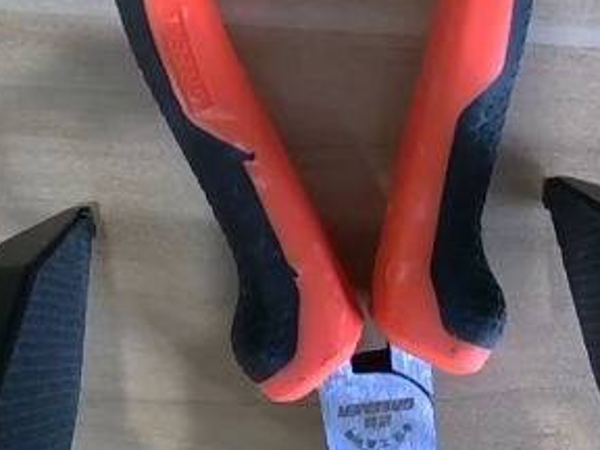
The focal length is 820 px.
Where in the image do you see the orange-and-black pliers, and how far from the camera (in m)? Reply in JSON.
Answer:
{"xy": [217, 80], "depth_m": 0.115}

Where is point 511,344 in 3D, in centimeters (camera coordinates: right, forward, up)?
(3.5, 13.9, -2.0)

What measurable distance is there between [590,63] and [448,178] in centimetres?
3.2

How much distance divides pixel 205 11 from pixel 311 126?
0.027 m

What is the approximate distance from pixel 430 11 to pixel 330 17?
0.016 meters

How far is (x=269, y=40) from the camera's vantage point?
12.8cm

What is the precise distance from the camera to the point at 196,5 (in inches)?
4.47

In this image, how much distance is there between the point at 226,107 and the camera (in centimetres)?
11.5

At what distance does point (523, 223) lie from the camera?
13.5cm

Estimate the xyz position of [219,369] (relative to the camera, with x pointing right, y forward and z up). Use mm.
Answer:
(-14, 140, -24)

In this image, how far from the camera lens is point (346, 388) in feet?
0.428

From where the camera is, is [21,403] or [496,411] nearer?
[21,403]

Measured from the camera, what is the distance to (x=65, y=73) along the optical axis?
0.129 metres

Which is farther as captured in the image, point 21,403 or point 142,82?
point 142,82

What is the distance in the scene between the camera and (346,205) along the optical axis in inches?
5.27

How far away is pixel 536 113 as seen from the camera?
13.1 cm

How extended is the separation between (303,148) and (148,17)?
33 mm
